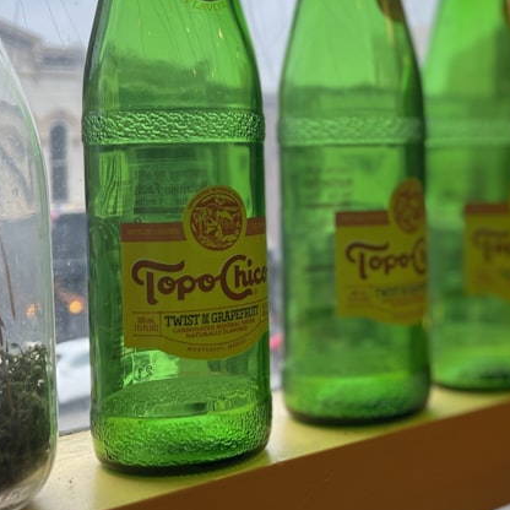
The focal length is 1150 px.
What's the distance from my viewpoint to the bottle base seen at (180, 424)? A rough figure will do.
37 cm
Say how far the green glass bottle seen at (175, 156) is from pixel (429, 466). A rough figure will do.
15 cm
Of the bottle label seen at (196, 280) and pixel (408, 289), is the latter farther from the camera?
yes
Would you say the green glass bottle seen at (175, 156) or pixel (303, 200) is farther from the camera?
pixel (303, 200)
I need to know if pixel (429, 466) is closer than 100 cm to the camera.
yes
